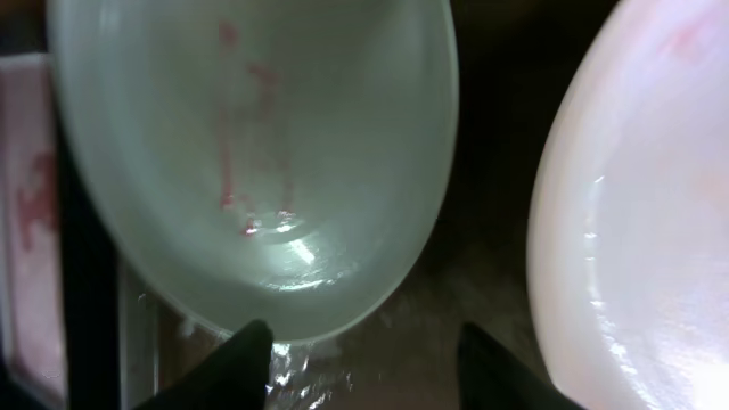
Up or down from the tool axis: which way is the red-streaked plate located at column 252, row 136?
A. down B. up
B.
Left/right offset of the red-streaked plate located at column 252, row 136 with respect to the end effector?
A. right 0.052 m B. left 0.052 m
B.
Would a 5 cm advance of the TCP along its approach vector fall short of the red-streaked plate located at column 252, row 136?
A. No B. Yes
B.
